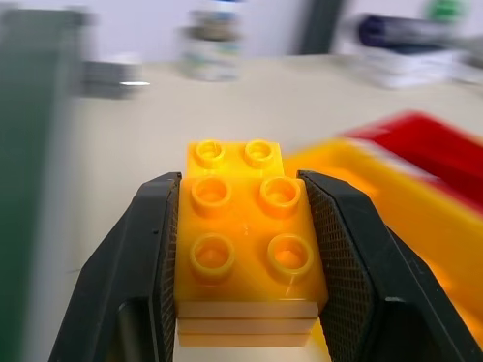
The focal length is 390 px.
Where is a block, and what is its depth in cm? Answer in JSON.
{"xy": [245, 243], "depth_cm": 8.3}
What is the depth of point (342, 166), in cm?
29.8
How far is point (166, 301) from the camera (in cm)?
6.8
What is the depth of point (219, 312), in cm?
8.0
